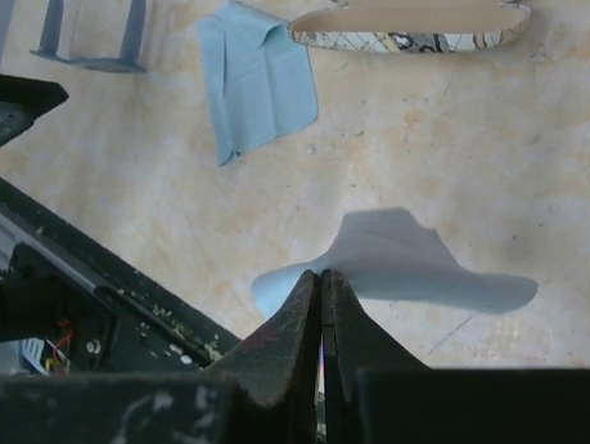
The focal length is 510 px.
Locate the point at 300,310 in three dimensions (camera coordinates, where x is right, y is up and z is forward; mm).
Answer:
(1, -19, 108)

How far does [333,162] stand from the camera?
373 mm

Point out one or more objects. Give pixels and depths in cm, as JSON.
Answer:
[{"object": "grey-framed sunglasses", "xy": [91, 59], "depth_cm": 49.3}, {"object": "light blue cloth", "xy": [396, 264], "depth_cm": 17.0}]

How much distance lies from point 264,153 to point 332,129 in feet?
0.22

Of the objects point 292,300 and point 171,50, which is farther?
point 171,50

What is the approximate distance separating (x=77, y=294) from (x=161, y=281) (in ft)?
0.38

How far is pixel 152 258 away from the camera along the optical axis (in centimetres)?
48.7

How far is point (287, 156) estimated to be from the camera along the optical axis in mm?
398

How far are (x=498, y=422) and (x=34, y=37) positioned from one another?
0.72 m

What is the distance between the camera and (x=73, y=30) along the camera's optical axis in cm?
58.1

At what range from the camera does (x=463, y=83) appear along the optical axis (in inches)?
12.45

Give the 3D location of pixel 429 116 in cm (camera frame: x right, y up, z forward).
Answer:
(9.0, 7.1, 32.9)

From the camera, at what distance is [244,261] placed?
1.376 feet

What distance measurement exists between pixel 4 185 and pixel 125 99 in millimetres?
256

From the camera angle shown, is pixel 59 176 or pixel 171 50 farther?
pixel 59 176

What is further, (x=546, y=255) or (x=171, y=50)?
(x=171, y=50)

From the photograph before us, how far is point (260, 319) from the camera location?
408 mm

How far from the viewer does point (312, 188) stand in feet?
1.25
